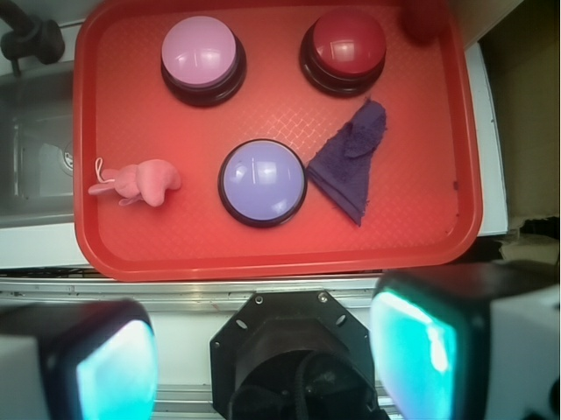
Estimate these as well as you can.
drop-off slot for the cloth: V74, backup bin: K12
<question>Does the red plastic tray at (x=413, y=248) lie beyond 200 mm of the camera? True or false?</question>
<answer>true</answer>
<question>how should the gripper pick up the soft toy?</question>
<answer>Close gently around the middle of its body so it doesn't get squashed or slip out.</answer>
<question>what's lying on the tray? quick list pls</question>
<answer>three round buttons, a soft toy, a cloth</answer>
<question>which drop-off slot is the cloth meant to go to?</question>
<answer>slot V74</answer>
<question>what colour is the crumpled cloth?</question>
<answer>The cloth is dark purple.</answer>
